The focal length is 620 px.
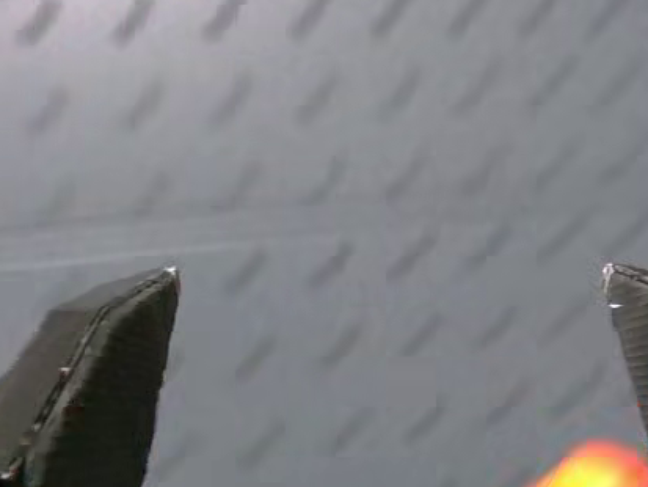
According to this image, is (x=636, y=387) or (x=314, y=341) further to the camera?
(x=314, y=341)

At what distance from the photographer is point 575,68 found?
9.31 inches

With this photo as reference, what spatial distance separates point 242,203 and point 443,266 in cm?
7.6

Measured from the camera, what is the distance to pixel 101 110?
203 mm

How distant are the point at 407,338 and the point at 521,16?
129 mm

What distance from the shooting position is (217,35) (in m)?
0.21

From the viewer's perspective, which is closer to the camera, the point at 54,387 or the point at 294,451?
the point at 54,387

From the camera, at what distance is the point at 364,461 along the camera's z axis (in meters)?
0.22

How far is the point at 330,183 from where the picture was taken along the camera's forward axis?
0.719 ft

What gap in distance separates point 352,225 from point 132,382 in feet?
0.48

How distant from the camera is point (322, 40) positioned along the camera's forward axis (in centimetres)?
21.7

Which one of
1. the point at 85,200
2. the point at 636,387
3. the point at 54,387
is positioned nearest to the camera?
the point at 54,387

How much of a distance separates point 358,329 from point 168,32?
12.1cm

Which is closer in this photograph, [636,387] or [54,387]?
[54,387]

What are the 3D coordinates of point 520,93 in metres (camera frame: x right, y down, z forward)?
(0.074, -0.057, 0.233)

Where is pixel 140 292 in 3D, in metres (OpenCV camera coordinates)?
(-0.026, 0.007, 0.087)

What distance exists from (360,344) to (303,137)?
2.99 inches

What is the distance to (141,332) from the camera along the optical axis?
0.09 m

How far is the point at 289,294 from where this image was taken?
216mm

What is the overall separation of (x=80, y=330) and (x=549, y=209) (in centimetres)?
20.0

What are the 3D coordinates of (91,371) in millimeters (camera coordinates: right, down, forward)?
(-26, 14, 70)

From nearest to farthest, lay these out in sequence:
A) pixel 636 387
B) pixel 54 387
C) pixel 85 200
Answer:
pixel 54 387
pixel 636 387
pixel 85 200

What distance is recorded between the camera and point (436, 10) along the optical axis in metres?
0.23
